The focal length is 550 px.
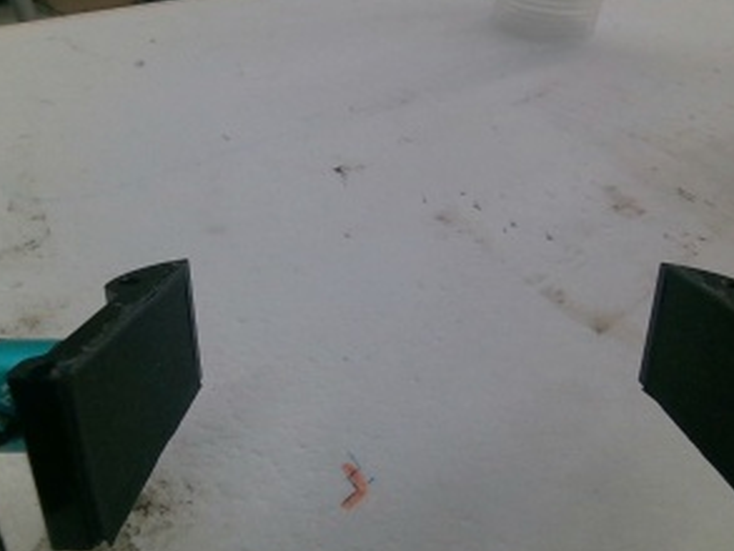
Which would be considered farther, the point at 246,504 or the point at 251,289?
the point at 251,289

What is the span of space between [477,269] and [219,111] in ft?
0.513

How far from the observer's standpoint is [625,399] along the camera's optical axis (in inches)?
5.96

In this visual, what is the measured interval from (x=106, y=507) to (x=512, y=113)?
0.265m

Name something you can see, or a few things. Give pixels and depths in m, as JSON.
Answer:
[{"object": "small orange scrap", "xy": [354, 484], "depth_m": 0.130}]

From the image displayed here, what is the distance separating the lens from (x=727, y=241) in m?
0.208

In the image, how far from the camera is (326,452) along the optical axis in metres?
0.136

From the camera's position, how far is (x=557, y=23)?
35.2 cm

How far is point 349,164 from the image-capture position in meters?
0.237

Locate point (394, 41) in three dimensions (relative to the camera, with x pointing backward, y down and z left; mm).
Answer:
(-349, -150, -18)

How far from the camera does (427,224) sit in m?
0.208

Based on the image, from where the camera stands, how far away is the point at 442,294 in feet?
0.589

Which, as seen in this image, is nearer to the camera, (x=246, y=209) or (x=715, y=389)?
(x=715, y=389)

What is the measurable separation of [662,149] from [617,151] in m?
0.024

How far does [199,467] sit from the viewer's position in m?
0.131

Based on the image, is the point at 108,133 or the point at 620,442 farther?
the point at 108,133

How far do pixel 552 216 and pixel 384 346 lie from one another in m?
0.097

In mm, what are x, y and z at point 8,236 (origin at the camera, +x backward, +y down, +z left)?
(-191, -14, 126)
